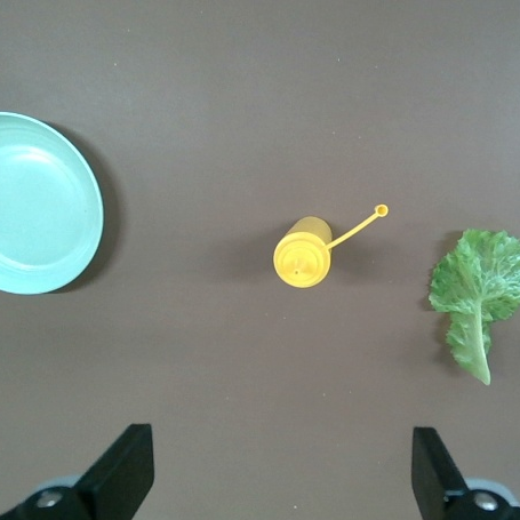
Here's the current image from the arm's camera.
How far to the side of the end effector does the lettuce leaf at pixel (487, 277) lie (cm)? Right by 20.3 cm.
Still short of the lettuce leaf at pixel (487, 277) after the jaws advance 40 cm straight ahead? No.
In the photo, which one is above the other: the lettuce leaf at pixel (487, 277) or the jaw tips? The lettuce leaf at pixel (487, 277).
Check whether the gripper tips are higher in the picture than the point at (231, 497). Yes.
